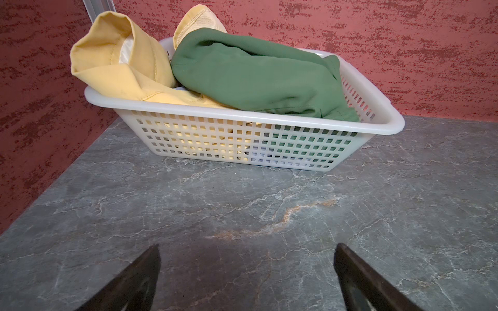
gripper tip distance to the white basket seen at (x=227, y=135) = 13.6 cm.
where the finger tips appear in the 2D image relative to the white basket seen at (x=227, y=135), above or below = Below.
